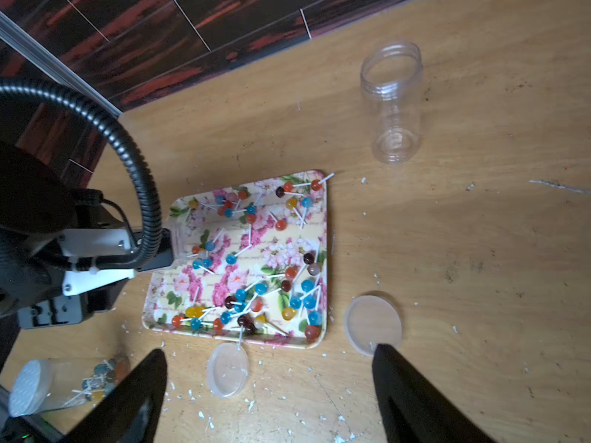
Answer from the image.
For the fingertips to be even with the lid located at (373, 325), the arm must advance 12.0 cm.
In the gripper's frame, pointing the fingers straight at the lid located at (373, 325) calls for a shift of 10.9 cm to the right and 11.5 cm down.
